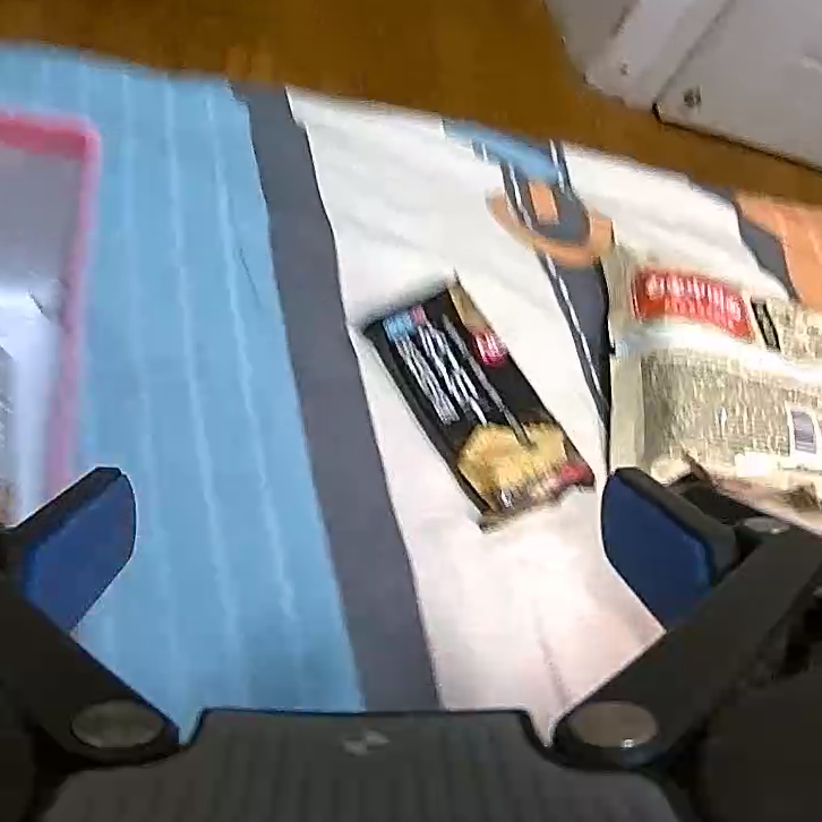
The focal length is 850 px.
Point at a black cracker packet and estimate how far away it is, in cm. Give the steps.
Location: (508, 454)
Edges: (414, 299), (541, 505)
Size in pixels = √((541 - 414)² + (505 - 299)²) = 242 px
Physical size ≈ 11.7 cm
Depth = focal length · physical size / size in pixels = 850 · 11.7 / 242 = 41.1 cm
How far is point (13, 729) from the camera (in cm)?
5.6
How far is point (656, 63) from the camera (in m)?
1.392
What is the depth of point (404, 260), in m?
0.443
